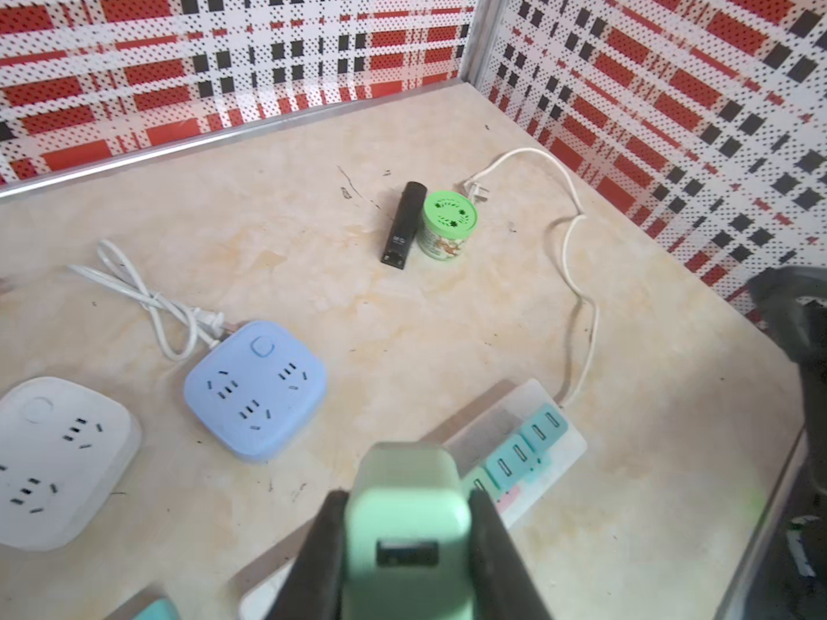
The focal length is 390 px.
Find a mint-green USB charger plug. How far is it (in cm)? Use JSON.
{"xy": [408, 602], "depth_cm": 7.6}
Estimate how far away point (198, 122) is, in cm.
56.3
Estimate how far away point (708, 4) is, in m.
0.502
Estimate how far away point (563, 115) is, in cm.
70.9
